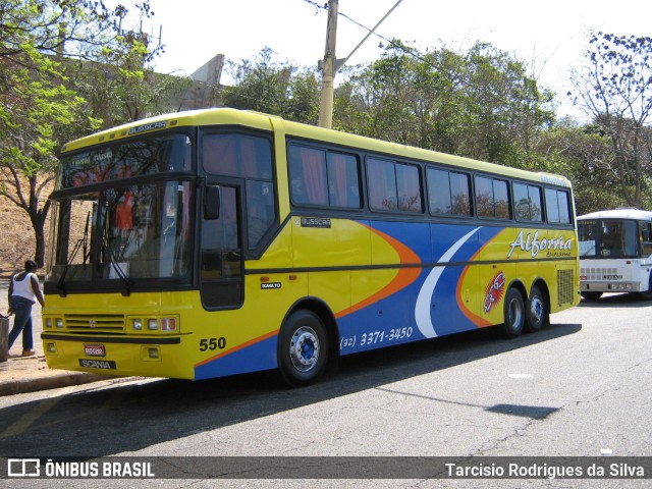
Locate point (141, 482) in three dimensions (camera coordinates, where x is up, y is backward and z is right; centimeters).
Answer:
(-178, -498, -138)

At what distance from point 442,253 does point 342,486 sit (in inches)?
271

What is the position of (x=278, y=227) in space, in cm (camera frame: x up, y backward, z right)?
(21, -813, -58)

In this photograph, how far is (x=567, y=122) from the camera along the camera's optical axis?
41125mm

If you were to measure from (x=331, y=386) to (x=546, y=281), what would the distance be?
24.9ft

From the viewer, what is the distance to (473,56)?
30688 mm

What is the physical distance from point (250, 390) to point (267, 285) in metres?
1.54

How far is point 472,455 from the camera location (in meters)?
5.47

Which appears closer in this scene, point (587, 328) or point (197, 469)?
point (197, 469)

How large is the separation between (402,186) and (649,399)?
15.4 feet

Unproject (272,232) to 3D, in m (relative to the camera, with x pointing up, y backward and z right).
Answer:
(0.14, -8.05, -0.65)

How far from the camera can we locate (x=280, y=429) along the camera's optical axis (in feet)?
21.2

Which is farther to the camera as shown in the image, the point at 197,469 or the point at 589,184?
the point at 589,184

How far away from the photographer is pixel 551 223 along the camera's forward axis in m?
14.9

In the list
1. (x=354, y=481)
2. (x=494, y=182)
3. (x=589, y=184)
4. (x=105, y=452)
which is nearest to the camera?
(x=354, y=481)

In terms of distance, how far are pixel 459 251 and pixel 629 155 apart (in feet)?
81.5

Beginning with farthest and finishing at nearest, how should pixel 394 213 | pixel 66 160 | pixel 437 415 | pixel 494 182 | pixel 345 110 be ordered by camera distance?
pixel 345 110 > pixel 494 182 > pixel 394 213 > pixel 66 160 > pixel 437 415

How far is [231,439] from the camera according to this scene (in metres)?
6.14

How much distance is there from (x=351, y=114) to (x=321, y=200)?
2297cm

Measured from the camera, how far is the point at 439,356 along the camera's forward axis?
37.0 feet

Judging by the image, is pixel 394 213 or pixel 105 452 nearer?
pixel 105 452

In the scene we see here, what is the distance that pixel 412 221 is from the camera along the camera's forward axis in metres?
10.6

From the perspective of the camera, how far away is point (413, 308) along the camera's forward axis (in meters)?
10.5
